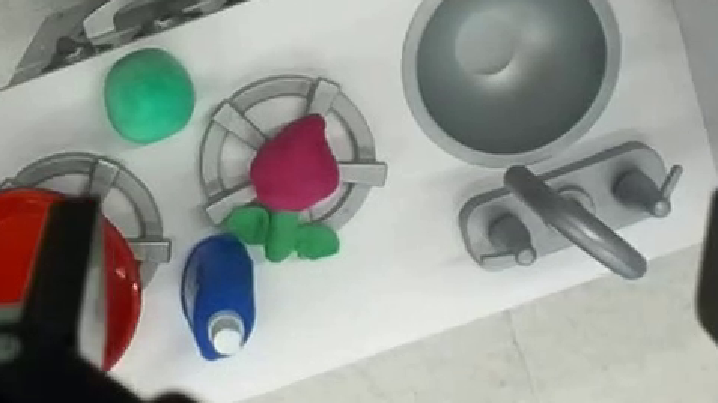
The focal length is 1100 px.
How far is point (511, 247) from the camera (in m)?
0.863
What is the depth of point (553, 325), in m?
1.450
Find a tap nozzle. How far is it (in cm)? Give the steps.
Position in the image: (580, 223)
Edge pixels: (507, 172), (644, 273)
Apparent size = √((644 − 507)² + (273 − 172)²) = 170 px
True size ≈ 12.2 cm
Distance = focal length × true size / apparent size = 1100 × 12.2 / 170 = 78.9 cm
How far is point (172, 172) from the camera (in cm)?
84.8
